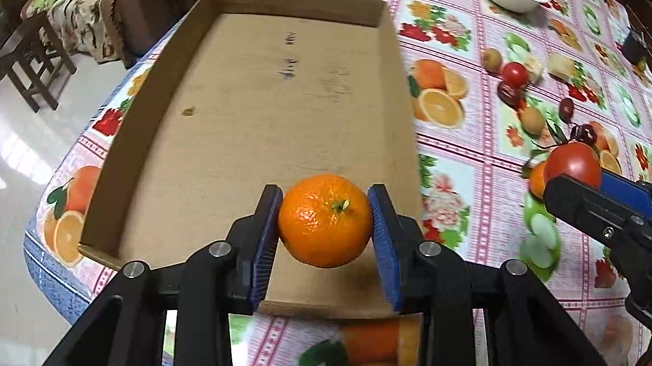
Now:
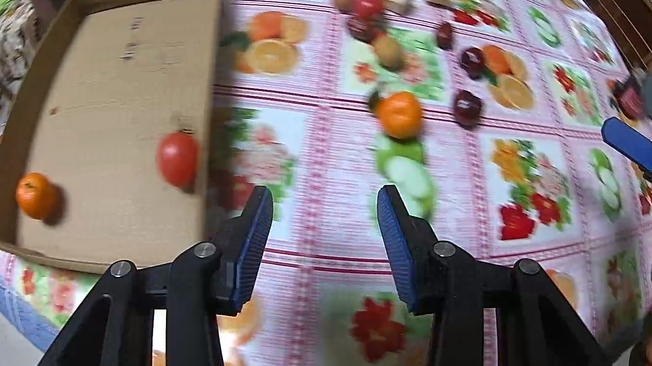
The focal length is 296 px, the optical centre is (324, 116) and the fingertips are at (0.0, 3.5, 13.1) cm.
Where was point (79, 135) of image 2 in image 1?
[225, 147]
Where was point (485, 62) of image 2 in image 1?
[595, 138]
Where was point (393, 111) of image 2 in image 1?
[542, 177]
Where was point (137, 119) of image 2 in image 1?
[307, 145]
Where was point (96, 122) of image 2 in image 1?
[250, 138]
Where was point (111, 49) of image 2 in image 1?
[260, 59]
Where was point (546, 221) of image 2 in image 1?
[622, 275]
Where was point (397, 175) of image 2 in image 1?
[538, 229]
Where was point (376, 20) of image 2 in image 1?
[521, 88]
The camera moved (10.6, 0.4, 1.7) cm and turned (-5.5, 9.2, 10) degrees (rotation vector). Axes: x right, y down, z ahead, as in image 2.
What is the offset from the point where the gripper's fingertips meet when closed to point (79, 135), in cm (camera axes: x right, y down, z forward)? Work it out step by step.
Same point in image 1: (225, 147)
Lens distortion: too large to triangulate
Estimated depth ≈ 18.6 cm
Right of the camera ≈ -20.6 cm
Down from the camera ≈ 1.5 cm
From the fingertips = (right, down, depth) − fingertips = (-20.6, 1.5, 18.6) − (0.0, 3.5, 13.1) = (-20.6, -2.0, 5.5) cm
Would the fingertips close on that exact spot? no
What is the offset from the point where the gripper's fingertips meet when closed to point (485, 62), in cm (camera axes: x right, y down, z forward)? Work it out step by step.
Same point in image 1: (595, 138)
Lens distortion: too large to triangulate
Estimated depth ≈ 25.2 cm
Right of the camera ≈ 15.6 cm
Down from the camera ≈ -5.3 cm
From the fingertips = (right, down, depth) − fingertips = (15.6, -5.3, 25.2) − (0.0, 3.5, 13.1) = (15.6, -8.8, 12.1) cm
Would the fingertips close on that exact spot? no
